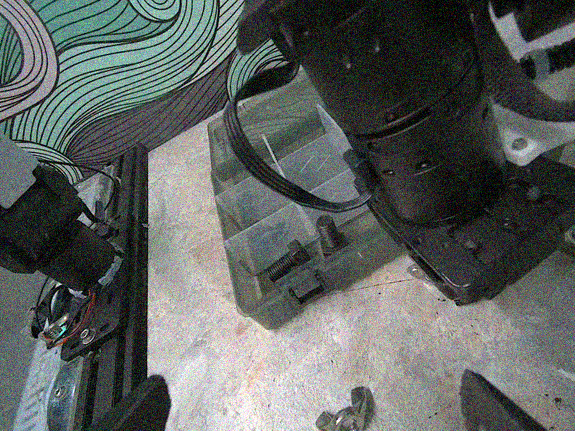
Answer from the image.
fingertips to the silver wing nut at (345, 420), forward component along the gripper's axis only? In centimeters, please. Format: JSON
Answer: {"value_cm": 5.5}
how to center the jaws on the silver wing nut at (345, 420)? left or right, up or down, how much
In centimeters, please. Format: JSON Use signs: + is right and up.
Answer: {"right_cm": 2.4, "up_cm": -10.7}
